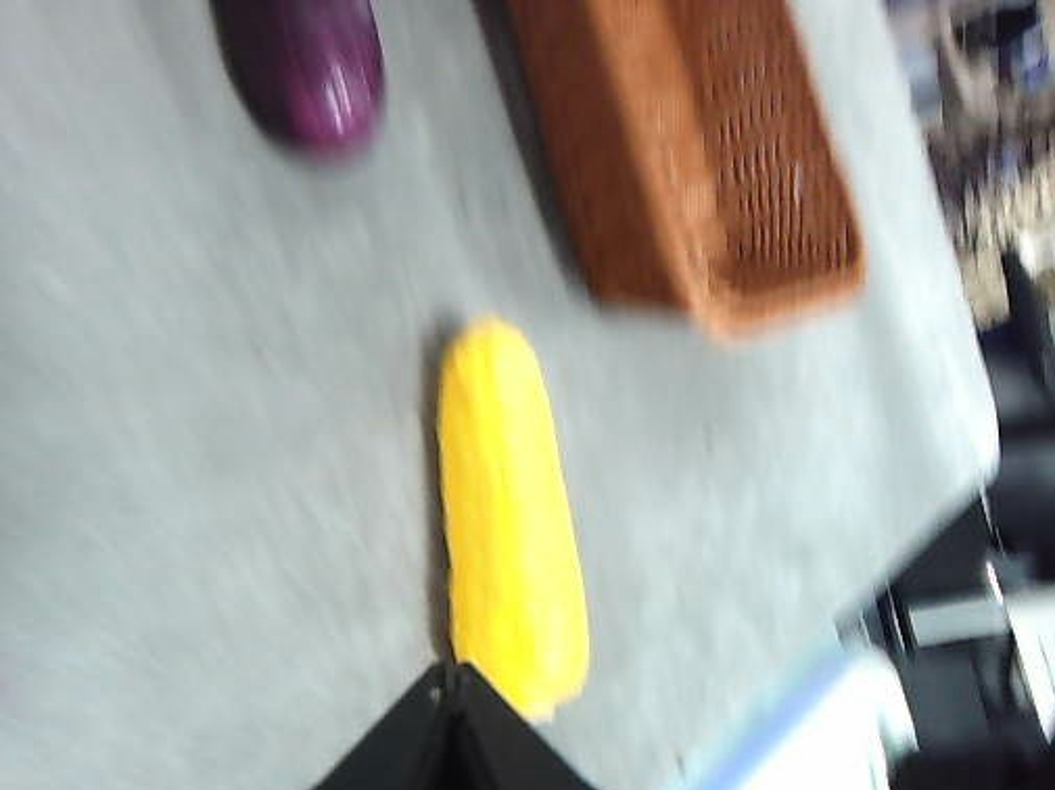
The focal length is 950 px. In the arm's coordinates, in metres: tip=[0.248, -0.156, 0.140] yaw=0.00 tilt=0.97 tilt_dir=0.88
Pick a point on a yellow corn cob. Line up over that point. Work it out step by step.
Yellow corn cob: pixel (514, 579)
Going straight down, the gripper lands at: (79, 751)
Gap right in the image ~ 0.116 m
Gap up in the image ~ 0.055 m
Image right, in the arm's axes = (cos(yaw), sin(yaw)) = (cos(0.00), sin(0.00)) = (1.000, 0.000)
Image up, in the arm's axes = (-sin(yaw), cos(yaw)) = (0.000, 1.000)
Move = gap right * image right + gap up * image up = 0.116 * (1.000, 0.000) + 0.055 * (0.000, 1.000) = (0.116, 0.055) m
Goal = tip + move = (0.248, -0.156) + (0.116, 0.055) = (0.364, -0.101) m
Length of the move = sqrt(0.116**2 + 0.055**2) = 0.128 m
Already lined up (within 0.02 m)? 0.128 >= 0.02, so no
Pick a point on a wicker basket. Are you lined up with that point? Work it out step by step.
Wicker basket: pixel (707, 199)
Going straight down, the gripper lands at: (79, 751)
Gap right in the image ~ 0.285 m
Gap up in the image ~ 0.289 m
Image right, in the arm's axes = (cos(yaw), sin(yaw)) = (cos(0.00), sin(0.00)) = (1.000, 0.000)
Image up, in the arm's axes = (-sin(yaw), cos(yaw)) = (0.000, 1.000)
Move = gap right * image right + gap up * image up = 0.285 * (1.000, 0.000) + 0.289 * (0.000, 1.000) = (0.285, 0.289) m
Goal = tip + move = (0.248, -0.156) + (0.285, 0.289) = (0.533, 0.133) m
Length of the move = sqrt(0.285**2 + 0.289**2) = 0.406 m
Lined up (within 0.02 m)? 0.406 >= 0.02, so no
